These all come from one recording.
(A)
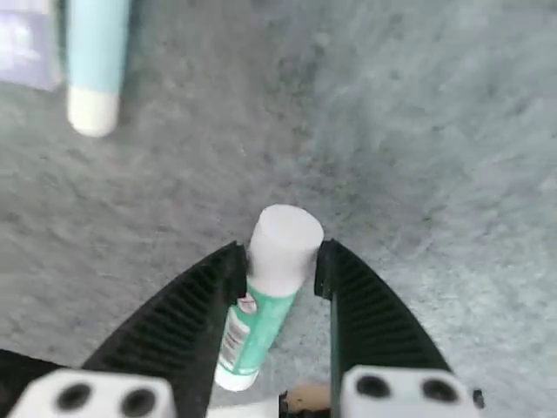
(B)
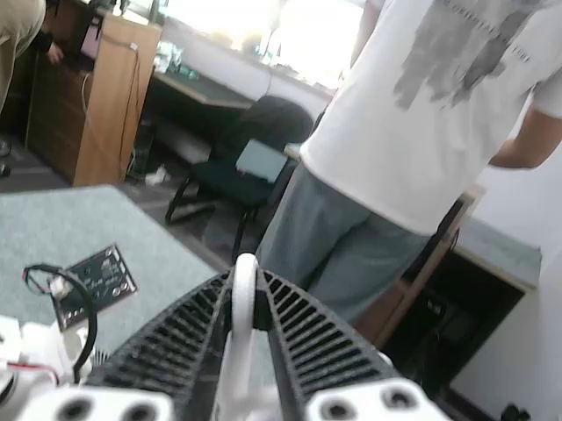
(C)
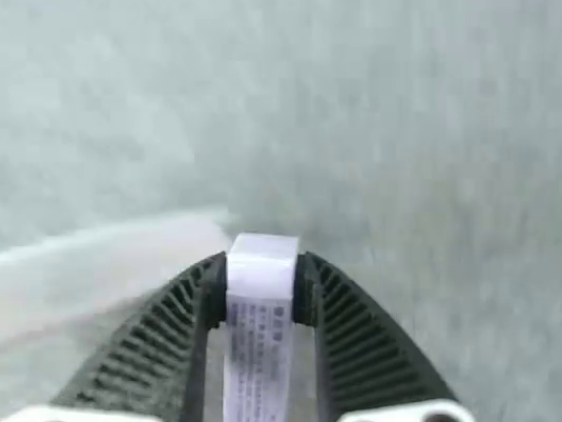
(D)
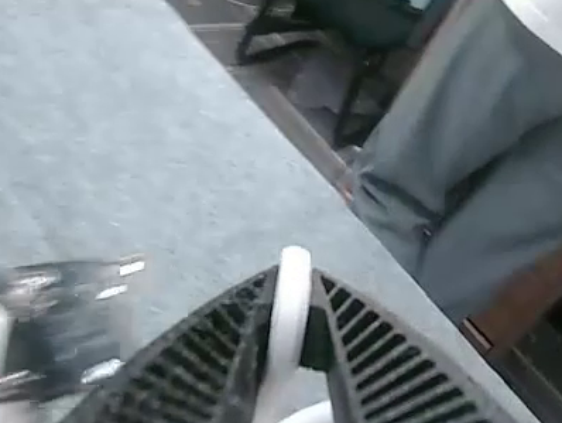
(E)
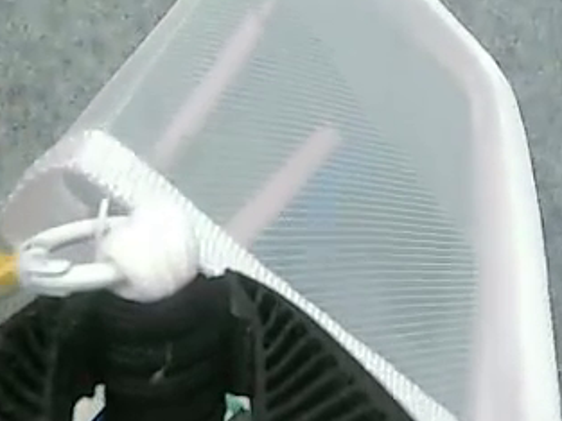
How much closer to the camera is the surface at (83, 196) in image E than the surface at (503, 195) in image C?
71 millimeters
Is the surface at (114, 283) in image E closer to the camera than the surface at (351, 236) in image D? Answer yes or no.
yes
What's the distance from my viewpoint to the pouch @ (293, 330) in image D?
approximately 122 millimeters
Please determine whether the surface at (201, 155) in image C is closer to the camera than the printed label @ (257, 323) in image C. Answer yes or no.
no
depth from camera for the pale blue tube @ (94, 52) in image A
approximately 82 millimeters
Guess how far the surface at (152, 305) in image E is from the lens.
approximately 116 millimeters
